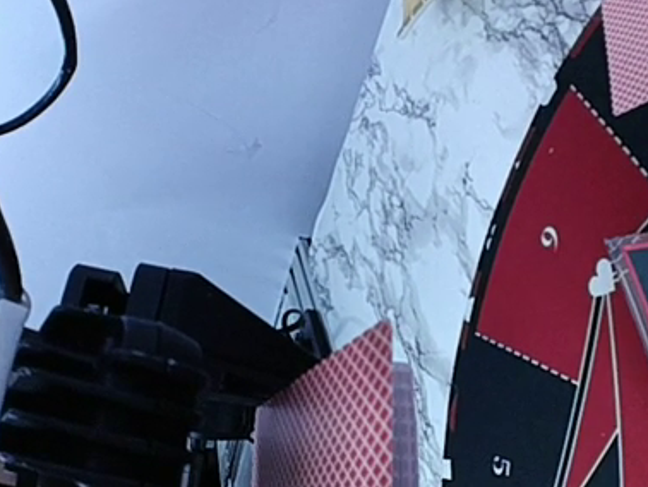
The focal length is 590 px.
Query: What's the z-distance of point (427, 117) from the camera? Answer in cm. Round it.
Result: 42
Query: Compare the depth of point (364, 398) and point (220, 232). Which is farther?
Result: point (220, 232)
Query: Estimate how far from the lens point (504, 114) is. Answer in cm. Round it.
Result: 33
